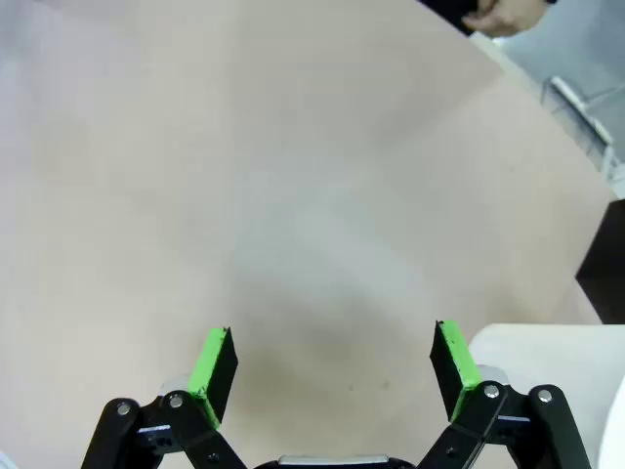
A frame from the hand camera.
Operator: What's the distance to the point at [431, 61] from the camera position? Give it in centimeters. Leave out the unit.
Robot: 28.1
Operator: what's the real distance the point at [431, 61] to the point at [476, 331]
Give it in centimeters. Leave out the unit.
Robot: 23.9
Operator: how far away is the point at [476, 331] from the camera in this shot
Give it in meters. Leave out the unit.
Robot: 0.262
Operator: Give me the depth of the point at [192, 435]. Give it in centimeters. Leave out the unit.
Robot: 7.9
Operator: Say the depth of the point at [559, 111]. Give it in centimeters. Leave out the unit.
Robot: 132.6
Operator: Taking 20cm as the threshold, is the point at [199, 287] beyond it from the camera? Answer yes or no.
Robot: Yes.
